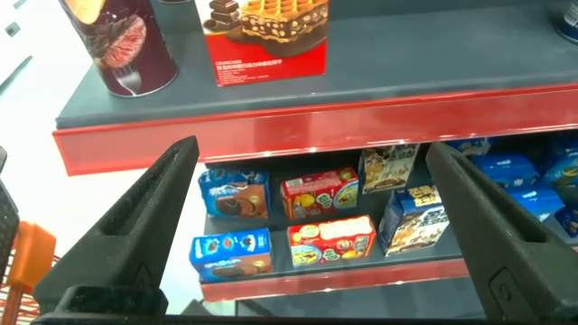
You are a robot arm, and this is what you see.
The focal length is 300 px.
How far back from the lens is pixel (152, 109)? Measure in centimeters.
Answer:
Roughly 23.3 centimetres
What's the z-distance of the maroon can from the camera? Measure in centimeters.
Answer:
Roughly 21.5 centimetres
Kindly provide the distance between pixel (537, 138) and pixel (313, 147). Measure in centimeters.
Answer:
Roughly 55.5 centimetres
